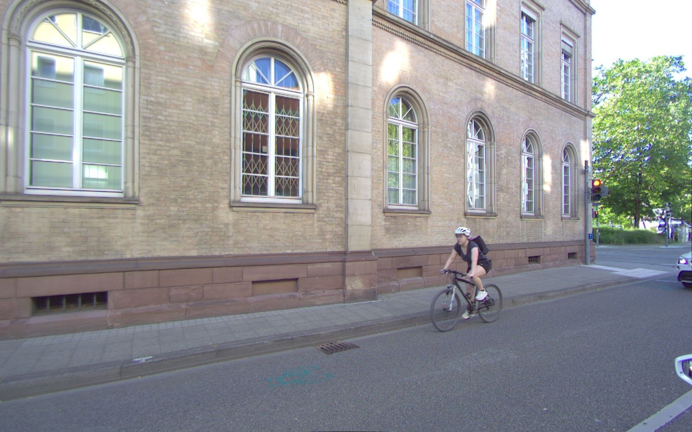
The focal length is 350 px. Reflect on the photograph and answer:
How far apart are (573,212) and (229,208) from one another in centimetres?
1372

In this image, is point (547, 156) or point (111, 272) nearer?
point (111, 272)

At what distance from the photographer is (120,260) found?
17.1 feet

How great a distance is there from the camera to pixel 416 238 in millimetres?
8558

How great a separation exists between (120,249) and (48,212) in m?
0.99

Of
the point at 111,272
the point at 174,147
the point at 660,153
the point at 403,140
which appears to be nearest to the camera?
the point at 111,272

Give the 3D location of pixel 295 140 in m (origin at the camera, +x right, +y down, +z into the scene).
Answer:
(-1.05, -1.47, 6.94)

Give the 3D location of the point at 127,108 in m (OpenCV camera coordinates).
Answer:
(-3.30, -1.58, 5.31)

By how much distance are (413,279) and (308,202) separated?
3.27m

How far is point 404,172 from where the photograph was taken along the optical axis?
29.0 feet

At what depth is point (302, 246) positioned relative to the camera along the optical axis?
6.54 metres

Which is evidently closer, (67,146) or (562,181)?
(67,146)

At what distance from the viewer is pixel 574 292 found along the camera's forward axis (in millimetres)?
8453

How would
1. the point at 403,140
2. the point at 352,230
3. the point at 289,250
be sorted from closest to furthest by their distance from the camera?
the point at 289,250 < the point at 352,230 < the point at 403,140

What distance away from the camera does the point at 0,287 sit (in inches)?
178

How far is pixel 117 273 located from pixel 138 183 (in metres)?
1.31

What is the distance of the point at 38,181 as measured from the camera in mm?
5288

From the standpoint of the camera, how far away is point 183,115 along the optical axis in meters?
5.62

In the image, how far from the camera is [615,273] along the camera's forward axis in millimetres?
10835

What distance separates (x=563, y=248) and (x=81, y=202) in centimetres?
1470

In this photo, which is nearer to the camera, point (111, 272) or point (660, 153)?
point (111, 272)

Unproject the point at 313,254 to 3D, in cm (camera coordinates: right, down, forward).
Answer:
(-66, 64, 660)

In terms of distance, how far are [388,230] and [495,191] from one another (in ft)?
14.9
